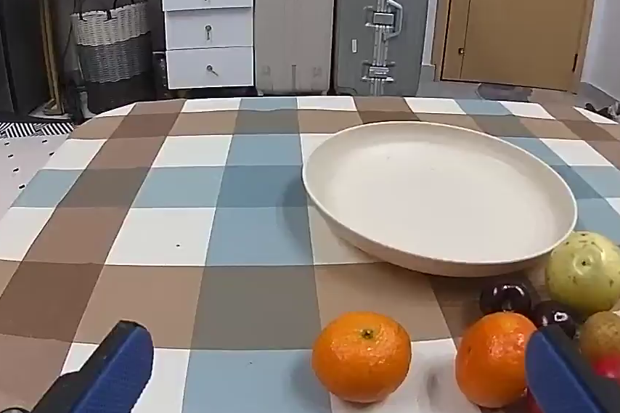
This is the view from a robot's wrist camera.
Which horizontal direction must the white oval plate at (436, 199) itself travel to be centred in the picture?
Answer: Left
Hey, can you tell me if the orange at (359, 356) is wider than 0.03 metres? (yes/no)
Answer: Yes
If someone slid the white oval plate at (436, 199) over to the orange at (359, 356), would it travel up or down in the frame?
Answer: Down
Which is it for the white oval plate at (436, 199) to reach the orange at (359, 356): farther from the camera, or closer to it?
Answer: Closer
